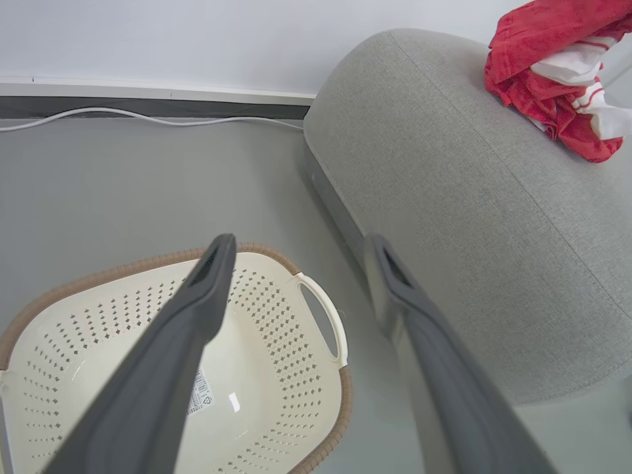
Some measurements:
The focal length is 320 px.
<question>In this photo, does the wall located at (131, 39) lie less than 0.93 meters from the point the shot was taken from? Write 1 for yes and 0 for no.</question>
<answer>1</answer>
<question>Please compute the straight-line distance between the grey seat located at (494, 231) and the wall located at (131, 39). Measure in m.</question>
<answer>Approx. 0.513 meters</answer>
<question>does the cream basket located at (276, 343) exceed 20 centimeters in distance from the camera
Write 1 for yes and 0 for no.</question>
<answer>1</answer>
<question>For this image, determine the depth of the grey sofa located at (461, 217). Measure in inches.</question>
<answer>Approx. 14.4 inches</answer>
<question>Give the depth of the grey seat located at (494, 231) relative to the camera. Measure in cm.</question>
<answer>Approx. 34.8 centimeters</answer>
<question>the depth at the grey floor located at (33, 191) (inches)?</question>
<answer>Approx. 14.6 inches</answer>
